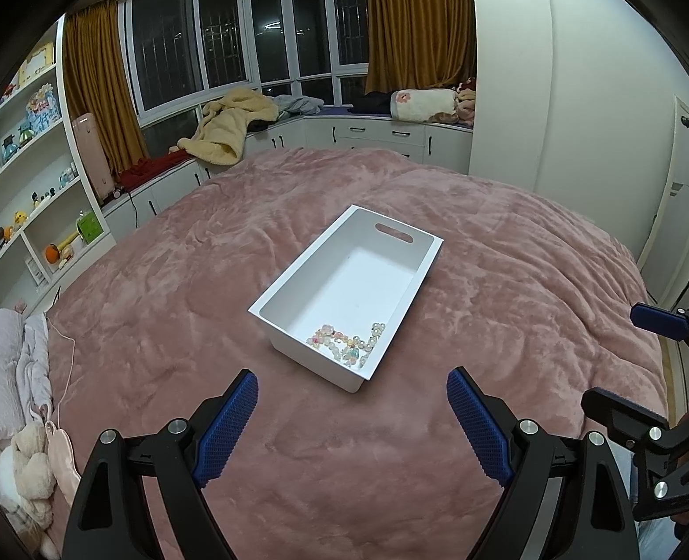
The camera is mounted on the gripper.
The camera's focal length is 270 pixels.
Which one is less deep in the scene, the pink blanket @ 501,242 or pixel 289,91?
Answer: the pink blanket @ 501,242
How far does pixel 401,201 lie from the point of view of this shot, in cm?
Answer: 71.9 cm
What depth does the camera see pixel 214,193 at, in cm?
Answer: 96.9 cm
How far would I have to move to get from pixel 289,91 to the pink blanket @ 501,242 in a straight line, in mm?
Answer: 2911 mm
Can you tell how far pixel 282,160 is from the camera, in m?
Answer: 1.089 m
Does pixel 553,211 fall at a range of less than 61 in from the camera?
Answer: yes
